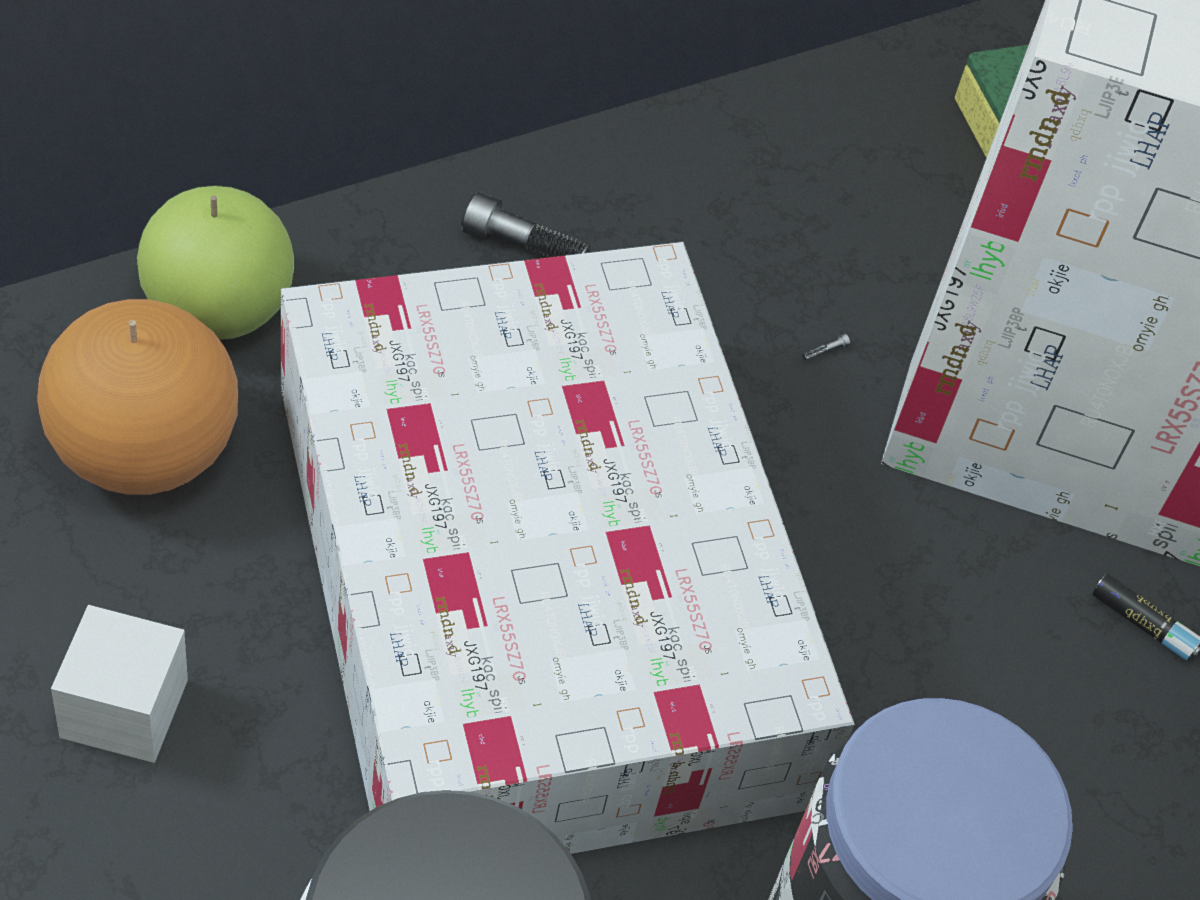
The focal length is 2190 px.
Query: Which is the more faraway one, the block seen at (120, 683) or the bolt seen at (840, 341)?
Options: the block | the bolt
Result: the bolt
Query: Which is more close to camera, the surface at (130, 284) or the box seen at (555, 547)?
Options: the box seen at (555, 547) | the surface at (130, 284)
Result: the box seen at (555, 547)
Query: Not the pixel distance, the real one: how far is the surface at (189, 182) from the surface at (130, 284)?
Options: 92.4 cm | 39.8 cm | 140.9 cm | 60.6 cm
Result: 39.8 cm
